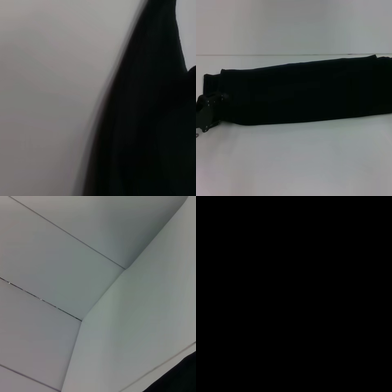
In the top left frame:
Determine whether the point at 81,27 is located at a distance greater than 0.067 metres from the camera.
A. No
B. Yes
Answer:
B. Yes
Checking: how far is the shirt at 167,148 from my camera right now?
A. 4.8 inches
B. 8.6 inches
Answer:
B. 8.6 inches
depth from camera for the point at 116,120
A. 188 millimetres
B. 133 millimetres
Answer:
A. 188 millimetres
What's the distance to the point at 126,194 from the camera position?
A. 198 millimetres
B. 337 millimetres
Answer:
A. 198 millimetres
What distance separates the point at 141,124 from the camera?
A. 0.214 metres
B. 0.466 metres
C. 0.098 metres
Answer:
A. 0.214 metres
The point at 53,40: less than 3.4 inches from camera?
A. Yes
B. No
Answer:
B. No
